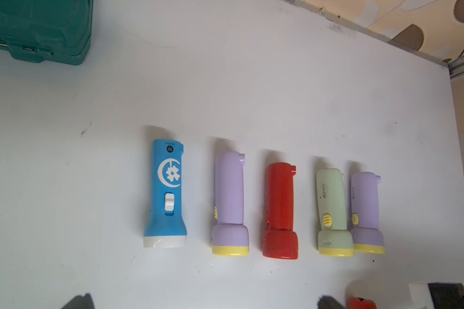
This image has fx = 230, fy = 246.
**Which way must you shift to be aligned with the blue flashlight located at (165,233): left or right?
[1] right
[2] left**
[2]

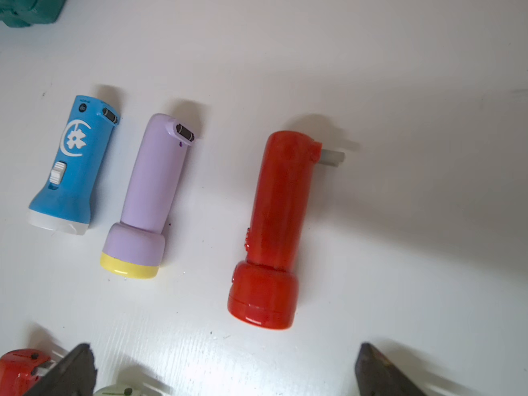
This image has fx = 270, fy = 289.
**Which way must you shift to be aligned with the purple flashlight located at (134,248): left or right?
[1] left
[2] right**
[1]

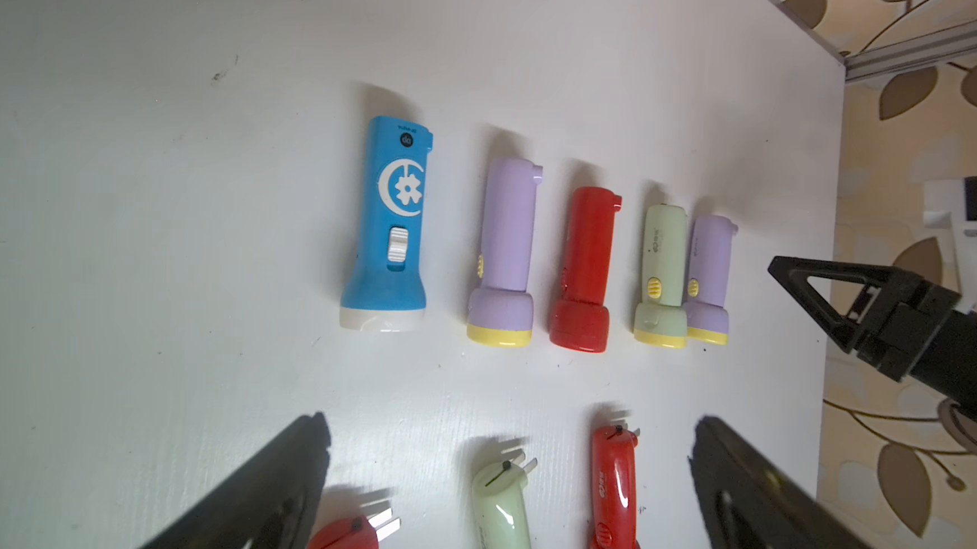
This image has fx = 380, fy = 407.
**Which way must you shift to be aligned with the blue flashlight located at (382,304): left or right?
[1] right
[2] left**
[2]

